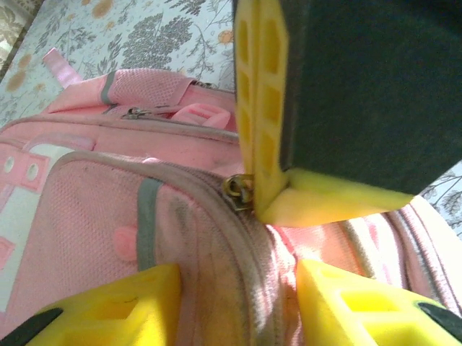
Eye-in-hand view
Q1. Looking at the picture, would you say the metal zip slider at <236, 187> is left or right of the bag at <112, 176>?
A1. right

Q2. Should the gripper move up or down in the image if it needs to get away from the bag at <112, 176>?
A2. down

